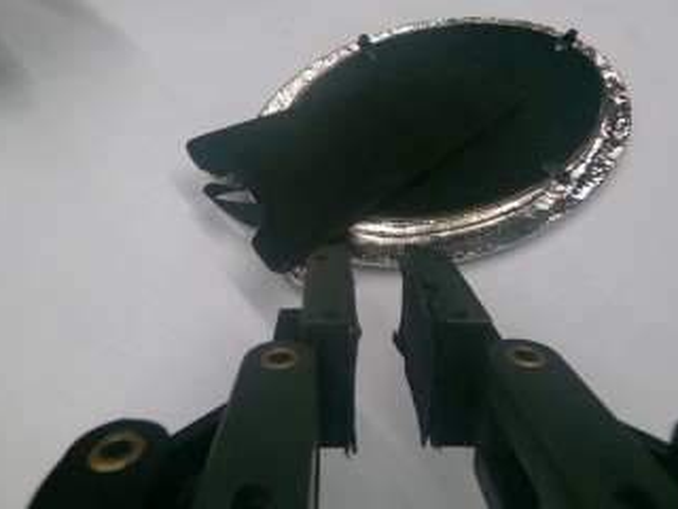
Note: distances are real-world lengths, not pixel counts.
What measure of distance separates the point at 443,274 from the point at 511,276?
8.1cm

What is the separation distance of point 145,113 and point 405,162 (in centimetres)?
12.1

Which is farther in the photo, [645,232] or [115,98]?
[115,98]

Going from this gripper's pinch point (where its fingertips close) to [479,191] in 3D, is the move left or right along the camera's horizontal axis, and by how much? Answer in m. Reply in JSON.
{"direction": "right", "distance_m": 0.041}

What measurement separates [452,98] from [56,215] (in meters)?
0.159

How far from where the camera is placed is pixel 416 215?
156 millimetres

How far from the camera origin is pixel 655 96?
0.210 meters

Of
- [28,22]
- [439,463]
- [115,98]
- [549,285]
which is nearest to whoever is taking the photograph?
[439,463]

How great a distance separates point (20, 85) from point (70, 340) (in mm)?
144

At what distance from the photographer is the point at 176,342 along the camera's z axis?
0.144 metres

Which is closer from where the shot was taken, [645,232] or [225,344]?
[225,344]

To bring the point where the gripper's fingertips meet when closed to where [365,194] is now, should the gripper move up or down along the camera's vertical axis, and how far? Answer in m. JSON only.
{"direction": "up", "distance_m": 0.027}

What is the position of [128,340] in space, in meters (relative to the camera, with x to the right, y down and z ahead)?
(-0.066, 0.027, 0.144)

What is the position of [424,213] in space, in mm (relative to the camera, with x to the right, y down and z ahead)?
(29, -14, 157)

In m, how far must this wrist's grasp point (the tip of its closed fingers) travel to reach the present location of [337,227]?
0.039

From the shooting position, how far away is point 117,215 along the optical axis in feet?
0.563

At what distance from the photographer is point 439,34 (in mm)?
215

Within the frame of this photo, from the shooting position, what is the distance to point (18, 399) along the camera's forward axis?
0.437ft

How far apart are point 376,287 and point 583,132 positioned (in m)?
0.102

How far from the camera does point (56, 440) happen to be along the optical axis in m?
0.127

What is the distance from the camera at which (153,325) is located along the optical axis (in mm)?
147

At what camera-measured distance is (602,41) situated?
0.233 m

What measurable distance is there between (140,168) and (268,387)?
0.151 meters

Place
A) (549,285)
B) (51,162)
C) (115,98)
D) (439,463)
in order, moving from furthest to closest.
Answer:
(115,98) > (51,162) > (549,285) > (439,463)

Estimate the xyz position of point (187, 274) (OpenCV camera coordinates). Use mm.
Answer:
(-52, 7, 157)

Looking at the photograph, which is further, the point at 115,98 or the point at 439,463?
the point at 115,98

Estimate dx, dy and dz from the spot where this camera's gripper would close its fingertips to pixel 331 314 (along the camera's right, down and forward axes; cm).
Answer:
(-0.9, 0.3, -3.9)
